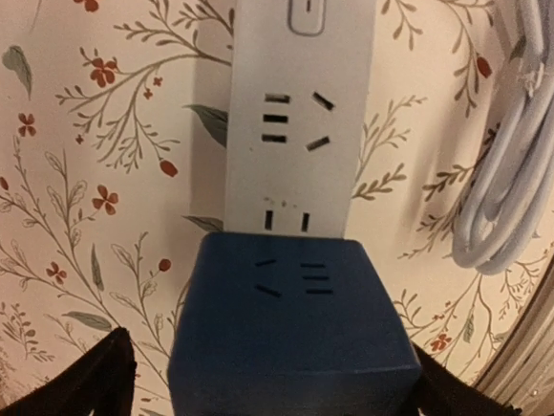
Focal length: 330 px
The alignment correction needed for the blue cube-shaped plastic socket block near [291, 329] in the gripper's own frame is 8 millimetres to the right and 27 millimetres up.
